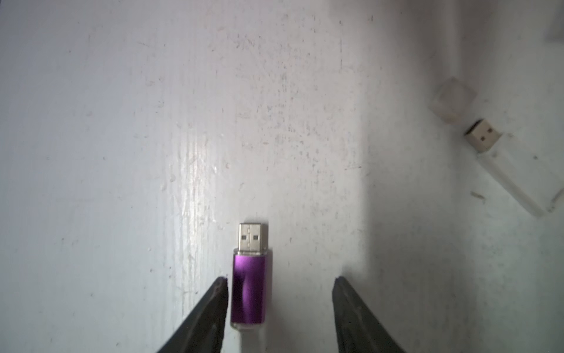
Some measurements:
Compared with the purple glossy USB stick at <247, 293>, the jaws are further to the right in the image.
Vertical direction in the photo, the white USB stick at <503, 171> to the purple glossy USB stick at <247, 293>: down.
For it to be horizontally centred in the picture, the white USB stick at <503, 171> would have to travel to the left.
